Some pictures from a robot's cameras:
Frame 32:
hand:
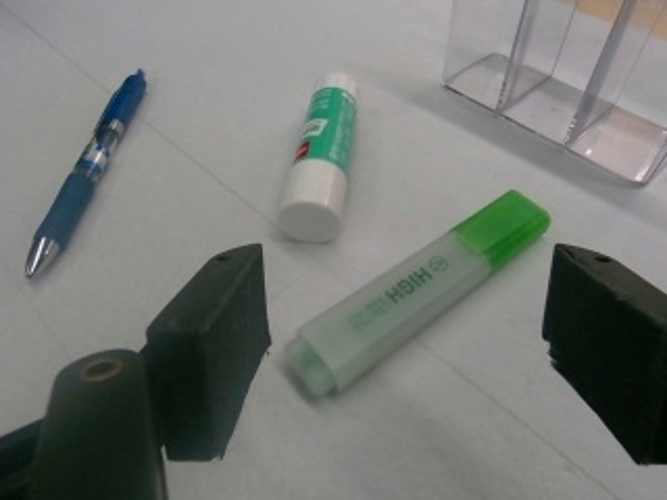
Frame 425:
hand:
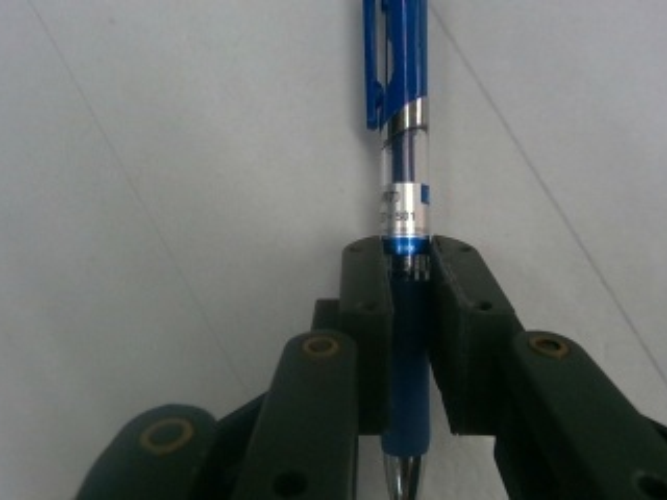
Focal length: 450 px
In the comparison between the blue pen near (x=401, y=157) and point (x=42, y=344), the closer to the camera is the blue pen near (x=401, y=157).
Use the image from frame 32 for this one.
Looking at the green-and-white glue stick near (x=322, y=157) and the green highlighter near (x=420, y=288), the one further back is the green-and-white glue stick.
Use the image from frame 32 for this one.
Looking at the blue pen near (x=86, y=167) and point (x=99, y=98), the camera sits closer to the blue pen near (x=86, y=167).
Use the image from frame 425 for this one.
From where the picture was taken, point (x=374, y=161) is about 12cm away.
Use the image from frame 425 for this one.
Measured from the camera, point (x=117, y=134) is 12cm away.
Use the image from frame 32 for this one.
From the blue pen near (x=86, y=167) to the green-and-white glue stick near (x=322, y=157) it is 11cm.
